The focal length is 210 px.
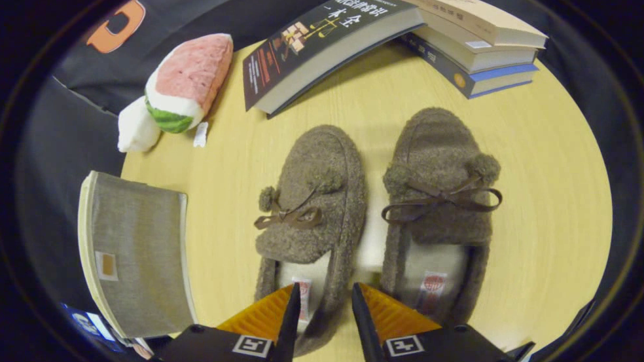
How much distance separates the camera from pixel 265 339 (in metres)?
0.06

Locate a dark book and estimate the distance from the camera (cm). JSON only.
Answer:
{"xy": [322, 44], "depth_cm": 19.7}

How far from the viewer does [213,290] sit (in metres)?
0.23

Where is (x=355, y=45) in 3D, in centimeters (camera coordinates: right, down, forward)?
(3.5, -18.2, 19.4)

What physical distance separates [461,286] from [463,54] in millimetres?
262

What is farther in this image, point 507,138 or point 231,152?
point 231,152

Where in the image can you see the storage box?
(135, 254)

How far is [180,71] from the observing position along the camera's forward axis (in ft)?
0.84

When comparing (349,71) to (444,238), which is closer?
(444,238)

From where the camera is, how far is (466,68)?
16.5cm

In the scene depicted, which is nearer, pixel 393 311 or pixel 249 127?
pixel 393 311

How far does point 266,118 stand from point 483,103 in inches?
11.92

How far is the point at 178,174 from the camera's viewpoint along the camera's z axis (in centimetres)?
32.7

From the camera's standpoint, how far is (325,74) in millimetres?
234

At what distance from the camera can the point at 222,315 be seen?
213 mm

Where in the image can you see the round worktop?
(557, 215)

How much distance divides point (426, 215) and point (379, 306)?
0.07m

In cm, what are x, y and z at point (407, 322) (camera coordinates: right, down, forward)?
(4.2, 8.1, 7.5)

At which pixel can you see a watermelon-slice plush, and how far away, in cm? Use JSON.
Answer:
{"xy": [181, 90], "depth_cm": 25.6}

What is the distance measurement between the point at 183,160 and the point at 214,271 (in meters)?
0.24

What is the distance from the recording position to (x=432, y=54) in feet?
0.68
